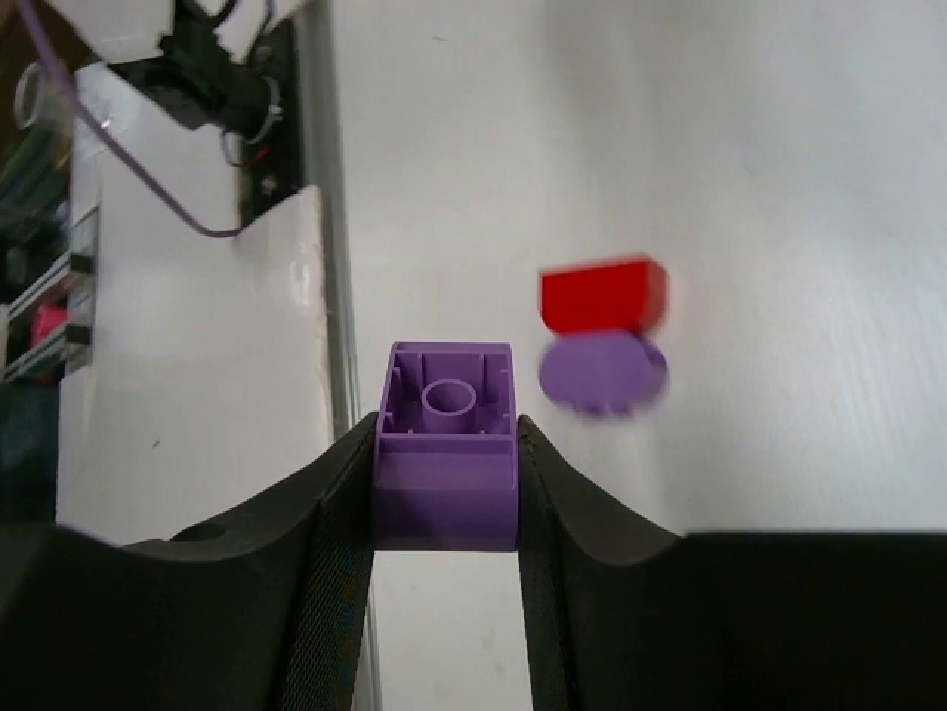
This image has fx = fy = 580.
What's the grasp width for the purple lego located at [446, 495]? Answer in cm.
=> 3.1 cm
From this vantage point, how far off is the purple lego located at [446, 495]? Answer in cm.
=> 12.1 cm
